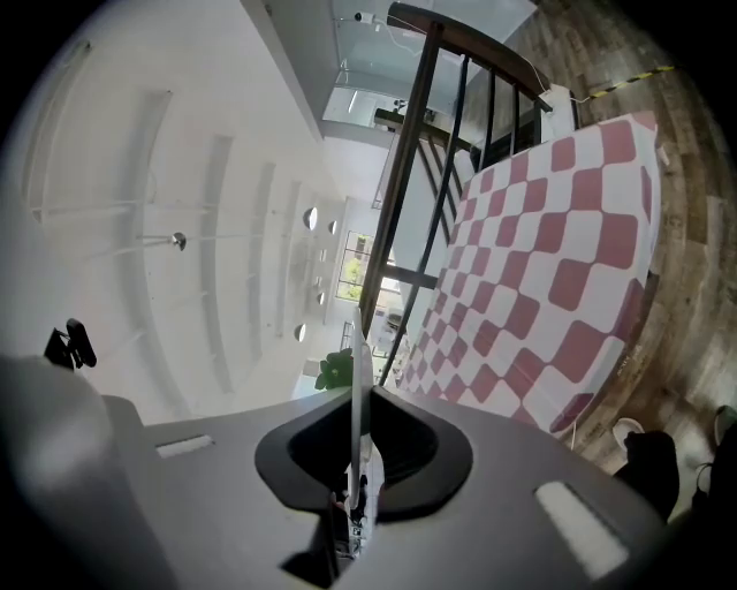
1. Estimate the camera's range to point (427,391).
593mm.
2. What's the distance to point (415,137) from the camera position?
595mm.
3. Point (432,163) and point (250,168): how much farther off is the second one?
759mm.
